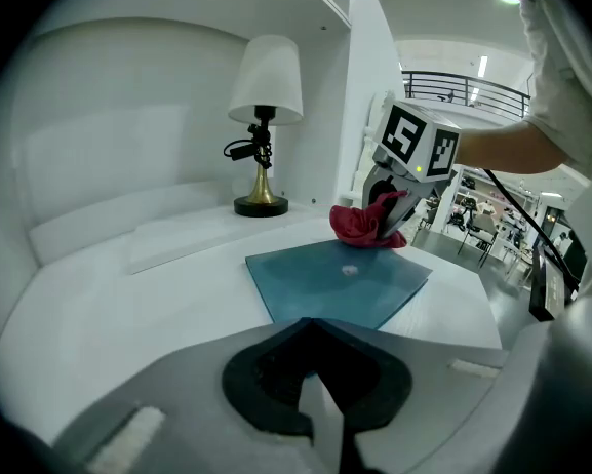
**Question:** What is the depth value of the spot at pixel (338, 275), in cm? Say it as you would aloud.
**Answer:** Seventeen centimetres

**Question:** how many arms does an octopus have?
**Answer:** eight

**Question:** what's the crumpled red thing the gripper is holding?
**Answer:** it looks like a piece of red cloth.

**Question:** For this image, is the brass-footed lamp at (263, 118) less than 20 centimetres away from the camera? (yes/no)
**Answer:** No

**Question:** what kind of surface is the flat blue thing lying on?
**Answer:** it's lying on a smooth white tabletop.

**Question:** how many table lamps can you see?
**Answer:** just one

